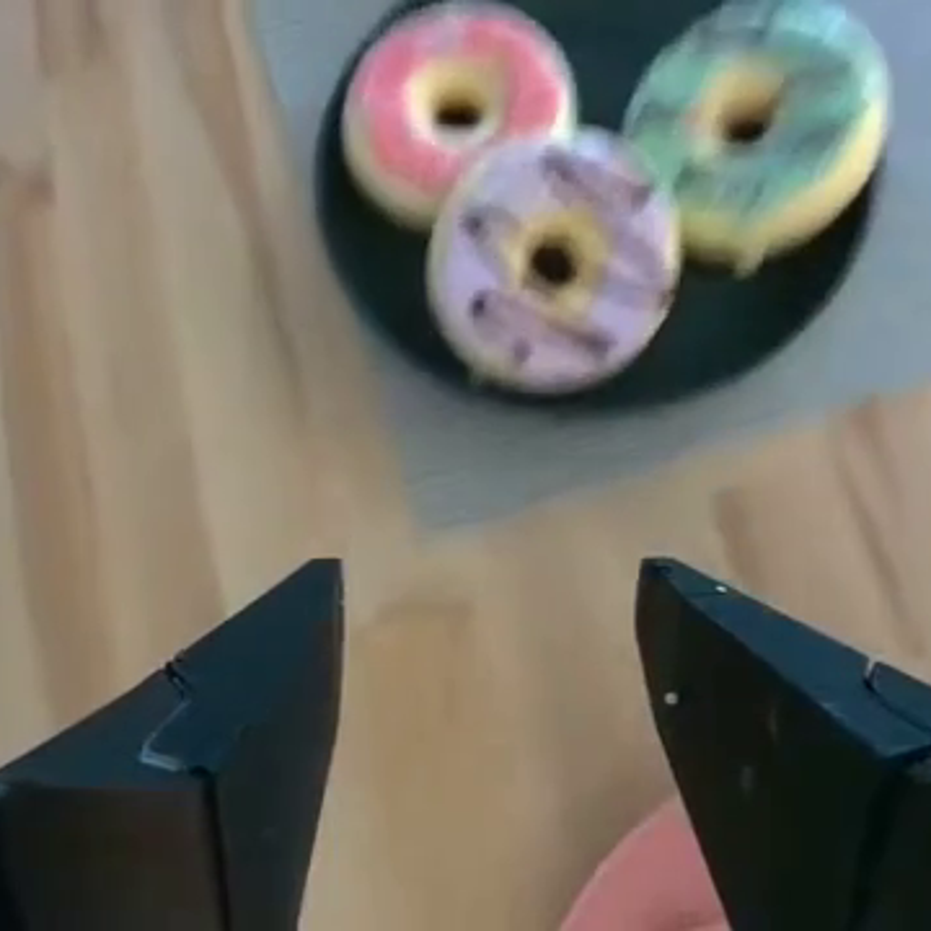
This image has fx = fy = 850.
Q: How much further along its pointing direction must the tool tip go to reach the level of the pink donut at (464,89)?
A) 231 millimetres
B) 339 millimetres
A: A)
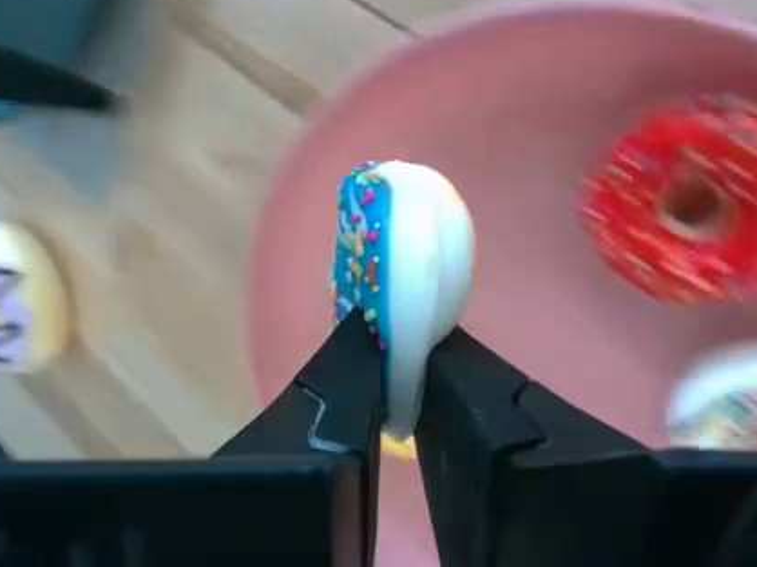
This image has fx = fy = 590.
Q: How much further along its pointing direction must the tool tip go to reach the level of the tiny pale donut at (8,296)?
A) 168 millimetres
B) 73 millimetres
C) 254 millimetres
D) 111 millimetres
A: A)
